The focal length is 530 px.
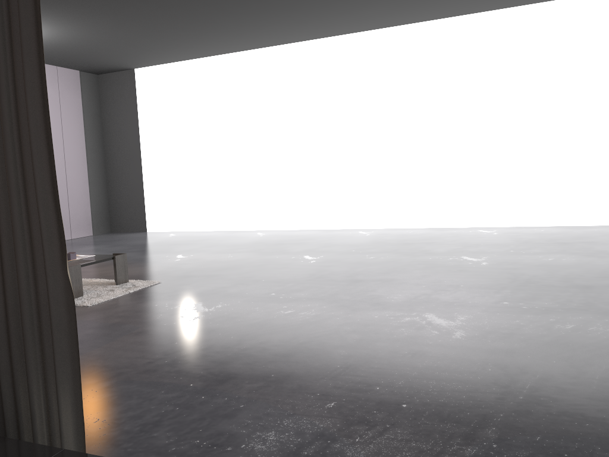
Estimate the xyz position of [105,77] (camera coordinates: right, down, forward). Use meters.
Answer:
(-3.74, -2.36, 9.91)

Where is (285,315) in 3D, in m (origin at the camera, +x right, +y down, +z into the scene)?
(-0.13, 0.74, 3.48)

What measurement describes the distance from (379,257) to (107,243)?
4.75m

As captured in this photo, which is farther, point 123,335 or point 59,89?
point 59,89

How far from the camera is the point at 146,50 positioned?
8362 mm

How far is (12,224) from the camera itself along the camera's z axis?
147 cm

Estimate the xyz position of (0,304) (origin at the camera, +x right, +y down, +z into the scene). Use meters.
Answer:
(-0.89, 0.30, 1.54)

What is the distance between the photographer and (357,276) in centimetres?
459

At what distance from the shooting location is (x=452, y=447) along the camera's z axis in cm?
173

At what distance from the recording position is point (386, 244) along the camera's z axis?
21.0ft

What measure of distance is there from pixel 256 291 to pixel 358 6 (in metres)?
4.23

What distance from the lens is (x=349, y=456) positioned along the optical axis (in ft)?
5.64

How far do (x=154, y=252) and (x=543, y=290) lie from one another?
4.89m

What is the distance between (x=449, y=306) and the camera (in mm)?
3442

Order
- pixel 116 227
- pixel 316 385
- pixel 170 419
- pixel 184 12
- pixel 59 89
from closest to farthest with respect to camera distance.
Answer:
pixel 170 419
pixel 316 385
pixel 184 12
pixel 59 89
pixel 116 227

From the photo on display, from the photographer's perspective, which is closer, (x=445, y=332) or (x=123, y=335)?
(x=445, y=332)

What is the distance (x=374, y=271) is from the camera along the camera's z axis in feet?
15.7

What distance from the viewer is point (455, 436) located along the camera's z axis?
1.80 m

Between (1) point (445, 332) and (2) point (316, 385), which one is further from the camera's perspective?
(1) point (445, 332)

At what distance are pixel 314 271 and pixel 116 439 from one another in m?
3.14

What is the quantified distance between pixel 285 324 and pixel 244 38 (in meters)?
5.75

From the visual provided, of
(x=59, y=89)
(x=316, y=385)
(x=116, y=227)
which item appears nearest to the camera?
(x=316, y=385)

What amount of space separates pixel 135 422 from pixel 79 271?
2.62 meters
